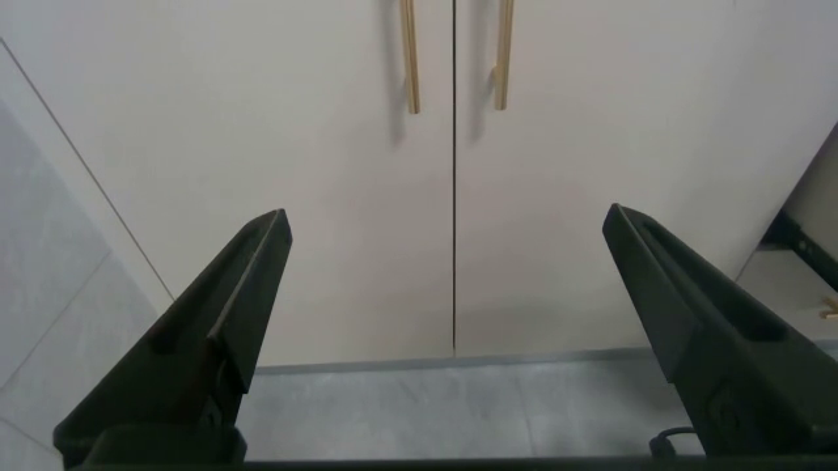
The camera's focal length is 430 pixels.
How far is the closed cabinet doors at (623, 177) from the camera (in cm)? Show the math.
Physical span: about 44.1 cm
Edge pixels: (457, 177), (800, 177)
Span in pixels = 800 - 457 = 343 px
Distance = focal length * physical span / span in pixels = 430 * 44.1 / 343 = 55.3 cm
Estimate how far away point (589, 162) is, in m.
0.513
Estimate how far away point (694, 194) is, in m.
0.552
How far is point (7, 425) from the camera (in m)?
0.388
